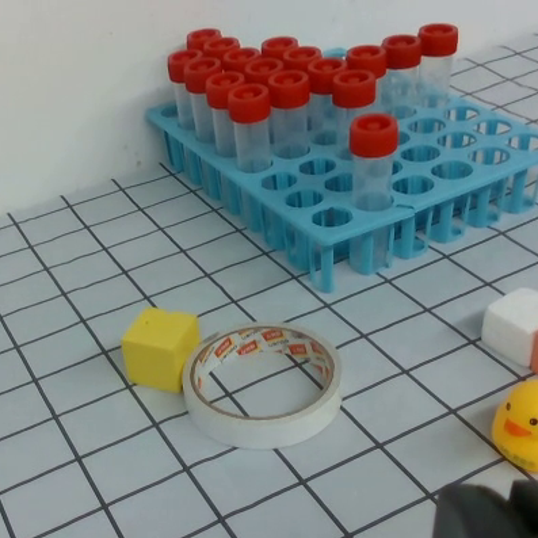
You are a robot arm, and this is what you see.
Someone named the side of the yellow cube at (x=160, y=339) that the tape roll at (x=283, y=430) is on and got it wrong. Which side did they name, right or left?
left
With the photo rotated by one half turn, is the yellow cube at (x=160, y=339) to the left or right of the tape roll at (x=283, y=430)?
right
